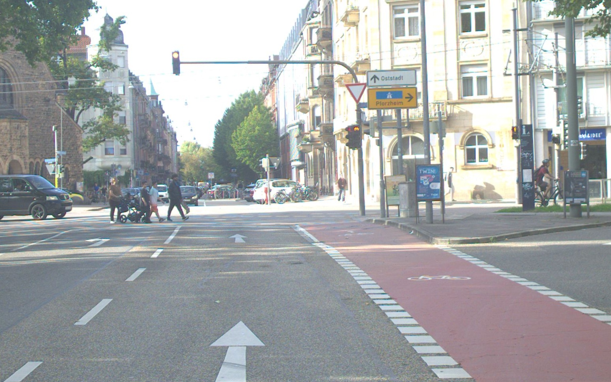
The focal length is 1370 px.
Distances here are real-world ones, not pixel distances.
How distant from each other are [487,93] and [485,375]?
67820mm

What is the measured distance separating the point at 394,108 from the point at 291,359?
98.5 ft

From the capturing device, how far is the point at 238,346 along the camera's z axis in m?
12.2

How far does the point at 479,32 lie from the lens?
77.5 m

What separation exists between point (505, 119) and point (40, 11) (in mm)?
37584

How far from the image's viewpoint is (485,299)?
1654 centimetres

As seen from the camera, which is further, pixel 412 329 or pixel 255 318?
pixel 255 318

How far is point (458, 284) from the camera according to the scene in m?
18.5

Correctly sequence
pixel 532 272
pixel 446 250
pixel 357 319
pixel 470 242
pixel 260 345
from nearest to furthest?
1. pixel 260 345
2. pixel 357 319
3. pixel 532 272
4. pixel 446 250
5. pixel 470 242

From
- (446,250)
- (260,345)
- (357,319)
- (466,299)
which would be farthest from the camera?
(446,250)

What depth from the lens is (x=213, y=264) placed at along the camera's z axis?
23606 millimetres

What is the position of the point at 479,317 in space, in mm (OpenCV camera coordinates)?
(1874, 1351, 14745)

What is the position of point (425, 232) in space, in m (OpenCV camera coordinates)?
(2.87, 0.98, 32.72)

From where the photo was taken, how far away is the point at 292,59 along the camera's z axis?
48.4 metres

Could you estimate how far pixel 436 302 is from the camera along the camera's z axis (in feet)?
52.9

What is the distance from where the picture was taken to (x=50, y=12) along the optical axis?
1901 inches

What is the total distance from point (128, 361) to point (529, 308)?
5595 mm

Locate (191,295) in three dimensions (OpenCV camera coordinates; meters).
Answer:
(-1.47, 1.33, 17.59)

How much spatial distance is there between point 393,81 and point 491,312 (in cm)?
2649

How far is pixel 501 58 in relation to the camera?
3027 inches

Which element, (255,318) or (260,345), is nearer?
(260,345)

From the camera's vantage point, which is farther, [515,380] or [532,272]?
[532,272]

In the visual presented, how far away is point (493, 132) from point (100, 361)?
6706cm
